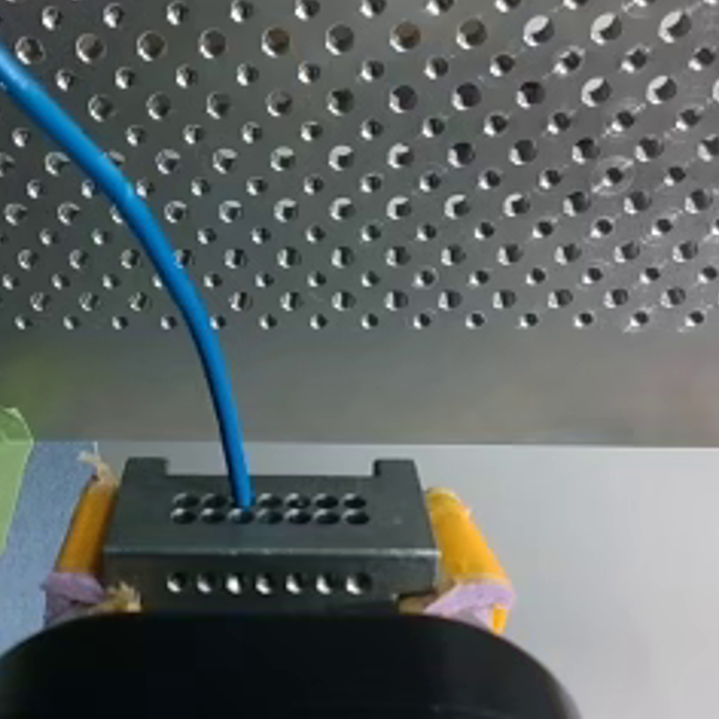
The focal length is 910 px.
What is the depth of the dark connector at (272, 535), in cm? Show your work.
Physical size ~ 4.1 cm
Opposite edges: (105, 533), (434, 537)
Apparent size = sqrt((434 - 105)**2 + (537 - 533)**2) = 329 px
Distance from the camera = focal length * physical size / apparent size = 910 * 4.1 / 329 = 11.3 cm
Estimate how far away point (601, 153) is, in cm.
30.6
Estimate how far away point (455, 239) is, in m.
0.332
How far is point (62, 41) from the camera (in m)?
0.296
